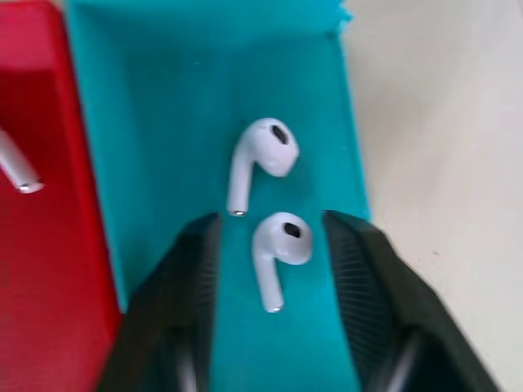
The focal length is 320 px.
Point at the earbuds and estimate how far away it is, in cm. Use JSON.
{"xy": [279, 244], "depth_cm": 10.8}
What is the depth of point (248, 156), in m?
0.110
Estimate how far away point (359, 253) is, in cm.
7.3
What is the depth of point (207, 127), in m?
0.114
